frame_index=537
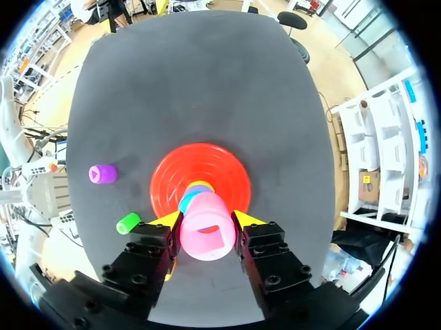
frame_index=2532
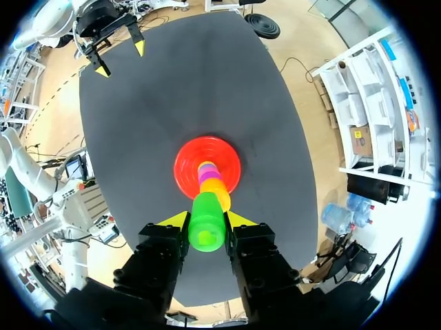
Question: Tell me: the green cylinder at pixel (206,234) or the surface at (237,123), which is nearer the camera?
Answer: It looks like the green cylinder at pixel (206,234) is nearer.

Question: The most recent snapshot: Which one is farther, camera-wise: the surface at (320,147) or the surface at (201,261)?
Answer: The more distant is the surface at (320,147).

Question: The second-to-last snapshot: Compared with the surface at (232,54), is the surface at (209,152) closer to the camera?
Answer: Yes

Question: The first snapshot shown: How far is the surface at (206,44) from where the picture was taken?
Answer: It's 27.0 cm away.

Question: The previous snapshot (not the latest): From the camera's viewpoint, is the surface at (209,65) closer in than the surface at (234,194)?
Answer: No

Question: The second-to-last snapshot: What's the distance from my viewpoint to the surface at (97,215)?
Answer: Looks like 23.3 cm.

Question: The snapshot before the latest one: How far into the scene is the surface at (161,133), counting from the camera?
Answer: I'd estimate 25.3 cm.

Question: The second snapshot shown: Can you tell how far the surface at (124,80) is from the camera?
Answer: Approximately 34.6 cm.

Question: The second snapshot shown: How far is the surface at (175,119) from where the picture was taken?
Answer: That's 36.7 cm.

